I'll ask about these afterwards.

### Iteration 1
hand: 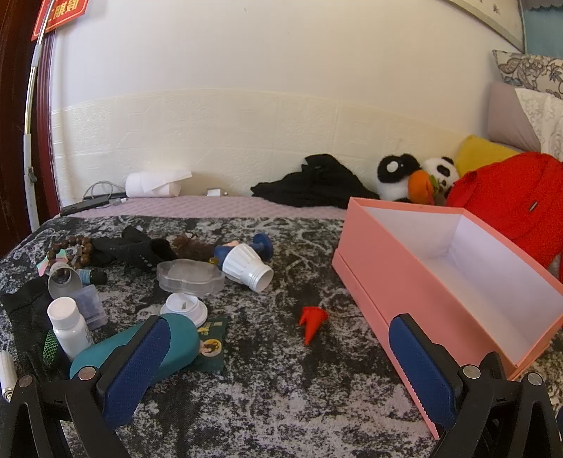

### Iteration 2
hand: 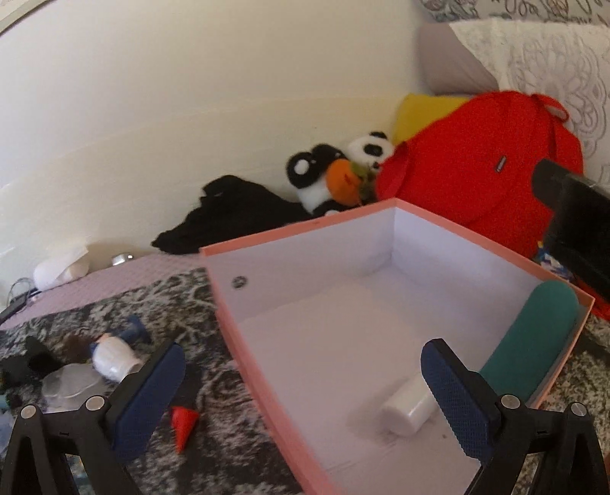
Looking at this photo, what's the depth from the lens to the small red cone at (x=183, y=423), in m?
0.214 m

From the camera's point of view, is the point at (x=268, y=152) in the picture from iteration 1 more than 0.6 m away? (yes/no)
Yes

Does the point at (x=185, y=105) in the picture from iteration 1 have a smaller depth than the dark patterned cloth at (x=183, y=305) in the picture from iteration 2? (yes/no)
No

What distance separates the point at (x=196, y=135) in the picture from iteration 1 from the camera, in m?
0.680 m

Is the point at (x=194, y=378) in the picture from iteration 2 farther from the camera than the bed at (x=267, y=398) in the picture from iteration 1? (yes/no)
Yes

